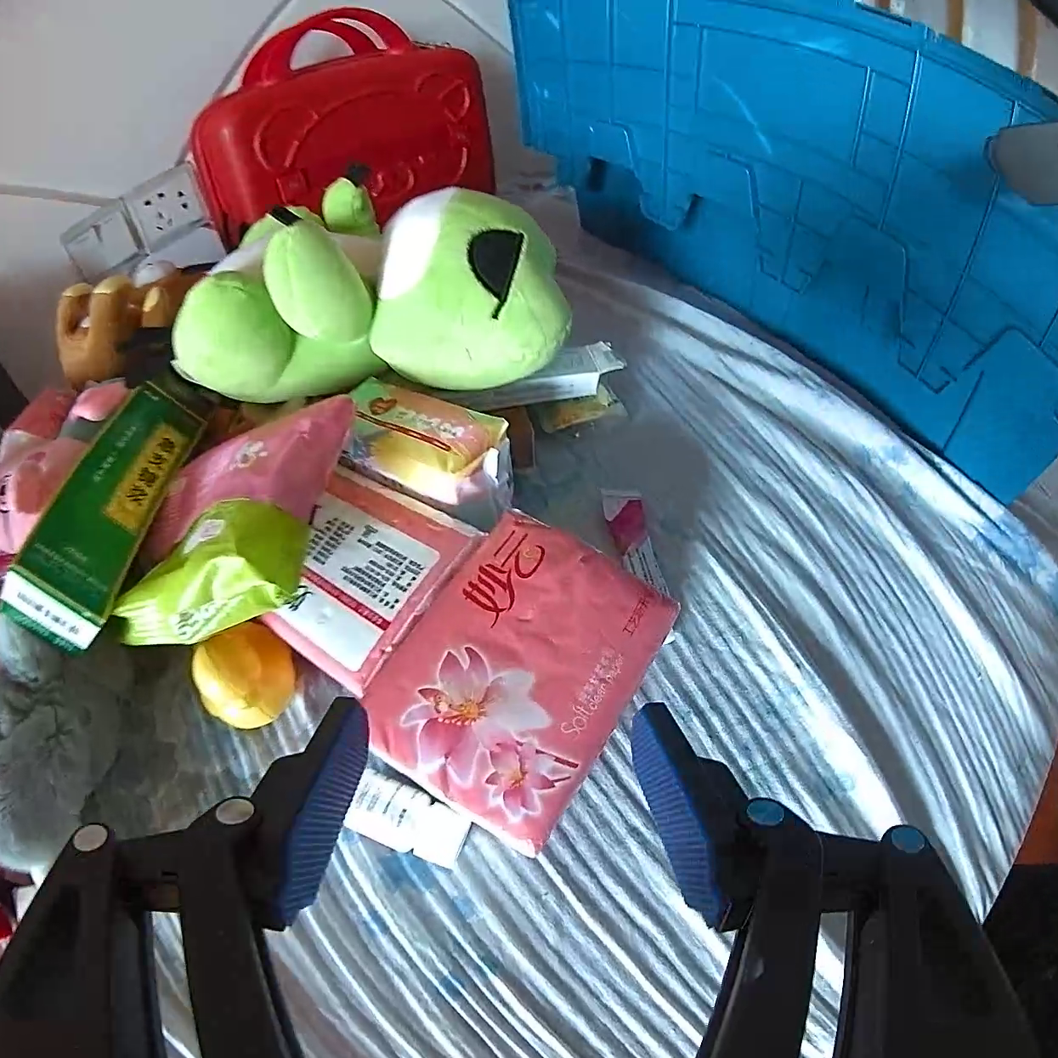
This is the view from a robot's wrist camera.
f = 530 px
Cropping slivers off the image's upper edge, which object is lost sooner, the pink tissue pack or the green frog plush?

the green frog plush

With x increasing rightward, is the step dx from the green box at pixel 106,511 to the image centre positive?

yes

